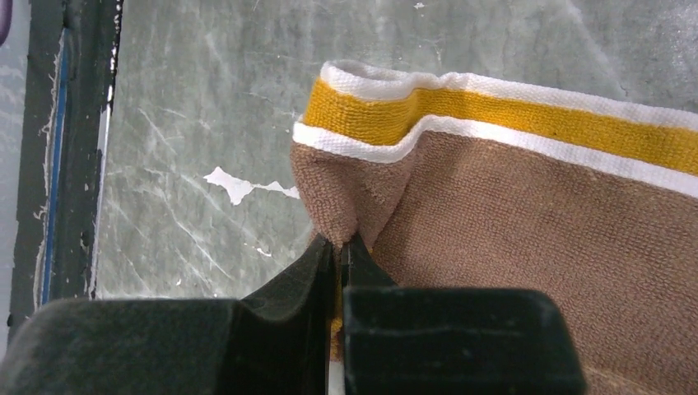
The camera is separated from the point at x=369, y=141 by 119 mm.
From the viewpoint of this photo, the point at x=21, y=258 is 307 mm away.
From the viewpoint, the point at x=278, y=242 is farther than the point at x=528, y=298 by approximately 159 mm.
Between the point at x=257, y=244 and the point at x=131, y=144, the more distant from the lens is the point at x=131, y=144.
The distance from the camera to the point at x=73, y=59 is 278 mm.
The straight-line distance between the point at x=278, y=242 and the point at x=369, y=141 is 98 mm.
